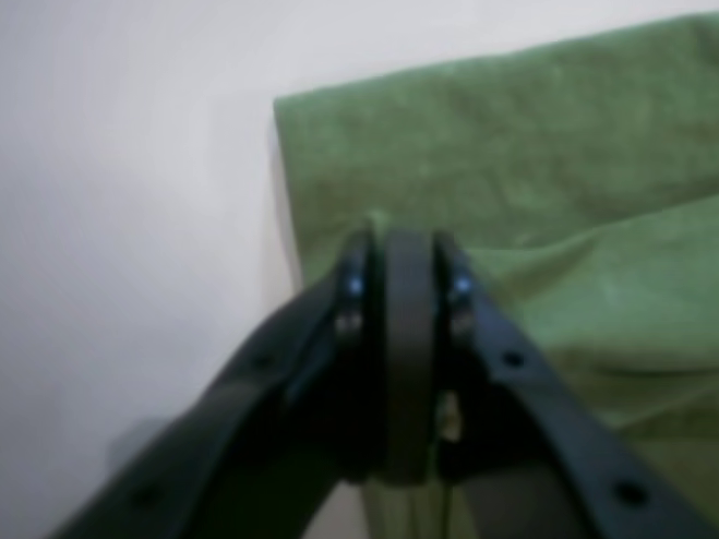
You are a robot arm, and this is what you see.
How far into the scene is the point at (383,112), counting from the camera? About 163 mm.
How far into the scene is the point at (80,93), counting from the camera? About 182 mm.
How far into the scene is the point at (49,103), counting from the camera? About 183 mm.
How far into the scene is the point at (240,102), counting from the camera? About 175 mm.
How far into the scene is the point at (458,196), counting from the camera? About 155 mm.
